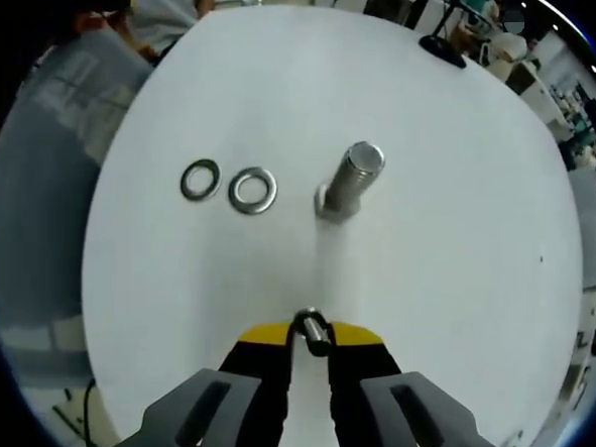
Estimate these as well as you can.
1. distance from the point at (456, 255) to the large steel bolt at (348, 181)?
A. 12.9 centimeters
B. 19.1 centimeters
A.
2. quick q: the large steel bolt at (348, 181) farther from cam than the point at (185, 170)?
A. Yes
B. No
B.
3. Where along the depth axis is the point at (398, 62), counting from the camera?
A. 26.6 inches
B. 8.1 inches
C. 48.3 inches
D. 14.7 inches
B.
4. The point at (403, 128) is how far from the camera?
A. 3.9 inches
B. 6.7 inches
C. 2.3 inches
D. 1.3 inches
B.
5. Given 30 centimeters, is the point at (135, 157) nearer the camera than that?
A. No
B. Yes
B.
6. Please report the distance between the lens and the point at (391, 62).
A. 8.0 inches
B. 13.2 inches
A.
